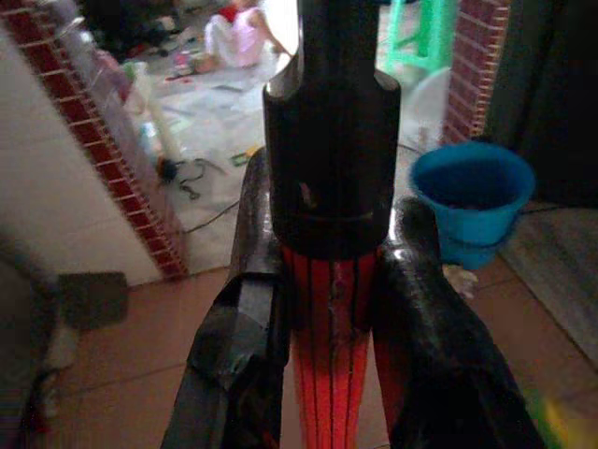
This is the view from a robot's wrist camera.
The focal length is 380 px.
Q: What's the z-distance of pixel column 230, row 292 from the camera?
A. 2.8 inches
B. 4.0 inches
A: A
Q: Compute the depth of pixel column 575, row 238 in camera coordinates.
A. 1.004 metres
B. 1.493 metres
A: A
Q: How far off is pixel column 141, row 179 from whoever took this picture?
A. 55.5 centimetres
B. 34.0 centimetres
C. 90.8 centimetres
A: C
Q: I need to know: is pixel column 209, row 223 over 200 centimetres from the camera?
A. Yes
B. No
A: B
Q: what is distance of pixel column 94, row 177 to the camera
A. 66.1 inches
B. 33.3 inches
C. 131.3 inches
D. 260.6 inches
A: B
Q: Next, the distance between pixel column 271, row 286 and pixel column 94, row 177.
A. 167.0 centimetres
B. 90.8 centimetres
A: B
